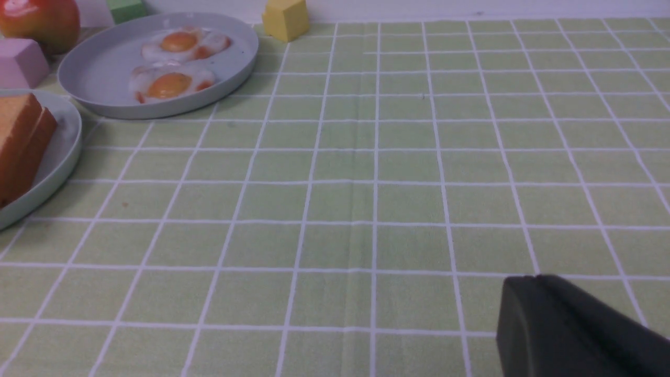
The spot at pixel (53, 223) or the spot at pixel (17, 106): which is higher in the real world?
spot at pixel (17, 106)
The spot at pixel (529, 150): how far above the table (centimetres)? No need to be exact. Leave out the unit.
0
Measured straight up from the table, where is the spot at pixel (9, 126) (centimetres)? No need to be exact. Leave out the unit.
5
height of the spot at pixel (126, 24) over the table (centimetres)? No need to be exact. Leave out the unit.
2
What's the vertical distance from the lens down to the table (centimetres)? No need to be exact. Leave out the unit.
23
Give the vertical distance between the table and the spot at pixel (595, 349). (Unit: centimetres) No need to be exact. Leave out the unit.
16
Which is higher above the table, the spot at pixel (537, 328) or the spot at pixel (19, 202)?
spot at pixel (537, 328)
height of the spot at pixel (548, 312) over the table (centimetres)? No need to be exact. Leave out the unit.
15
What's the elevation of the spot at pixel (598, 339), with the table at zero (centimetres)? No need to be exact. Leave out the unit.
15
